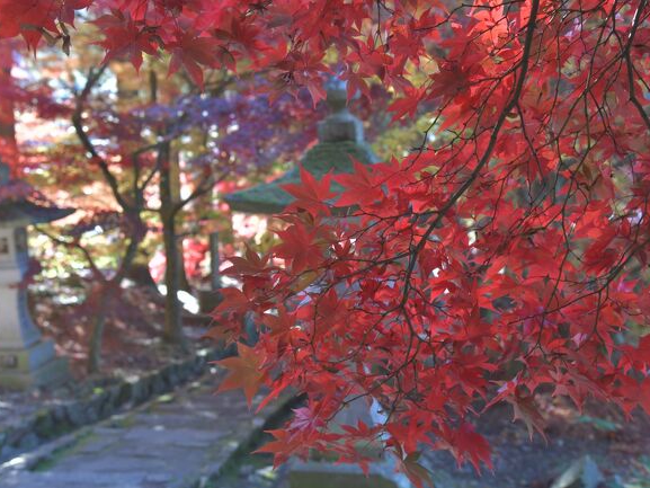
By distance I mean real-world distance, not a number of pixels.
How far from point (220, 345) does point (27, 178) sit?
10.6 ft

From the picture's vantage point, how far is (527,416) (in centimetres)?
128

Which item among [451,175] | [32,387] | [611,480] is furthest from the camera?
[32,387]

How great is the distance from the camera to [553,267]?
1502 mm

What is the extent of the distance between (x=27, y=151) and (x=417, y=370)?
6260mm

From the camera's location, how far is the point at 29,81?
21.1ft

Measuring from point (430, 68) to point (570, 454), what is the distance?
3649 mm

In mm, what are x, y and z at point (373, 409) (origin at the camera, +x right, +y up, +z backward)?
(254, -870, -3327)

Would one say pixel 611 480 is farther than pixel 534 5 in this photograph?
Yes

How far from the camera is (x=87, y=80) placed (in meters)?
6.60

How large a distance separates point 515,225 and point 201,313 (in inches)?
359

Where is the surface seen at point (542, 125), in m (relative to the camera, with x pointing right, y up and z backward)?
(0.53, 0.29, -1.56)

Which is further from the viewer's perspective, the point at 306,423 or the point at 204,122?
the point at 204,122

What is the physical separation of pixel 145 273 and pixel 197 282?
3.17 feet

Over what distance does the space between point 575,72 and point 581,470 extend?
335 centimetres

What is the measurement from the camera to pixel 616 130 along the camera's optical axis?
1.59 m

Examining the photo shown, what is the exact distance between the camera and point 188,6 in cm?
140

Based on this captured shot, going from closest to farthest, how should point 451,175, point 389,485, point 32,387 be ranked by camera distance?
point 451,175
point 389,485
point 32,387

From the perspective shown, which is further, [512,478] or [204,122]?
[204,122]

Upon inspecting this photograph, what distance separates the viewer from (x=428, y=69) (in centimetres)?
575

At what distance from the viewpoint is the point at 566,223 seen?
1.64 metres

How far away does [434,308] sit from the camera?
5.35ft

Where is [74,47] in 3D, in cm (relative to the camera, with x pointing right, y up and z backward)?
(-277, 217, -695)
